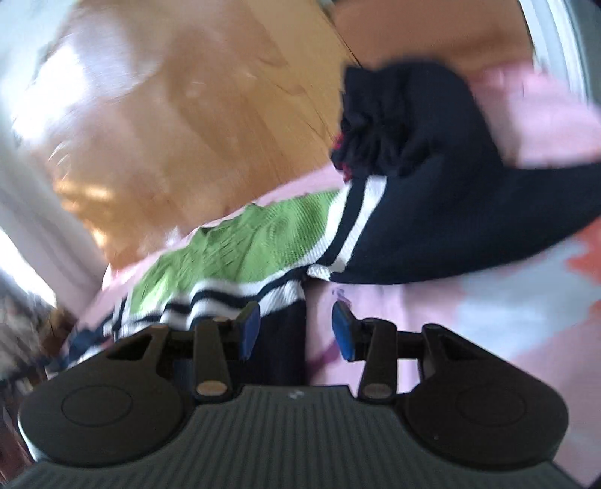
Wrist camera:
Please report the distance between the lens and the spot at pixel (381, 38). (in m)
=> Depth: 0.276 meters.
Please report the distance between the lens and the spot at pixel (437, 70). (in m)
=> Depth: 0.212 meters.
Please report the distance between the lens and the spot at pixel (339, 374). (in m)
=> Depth: 0.192 meters.
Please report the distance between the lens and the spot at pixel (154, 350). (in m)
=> Depth: 0.069 meters.
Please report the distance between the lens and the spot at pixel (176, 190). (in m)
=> Depth: 0.452 meters.
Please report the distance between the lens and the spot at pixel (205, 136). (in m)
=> Depth: 0.388 meters.
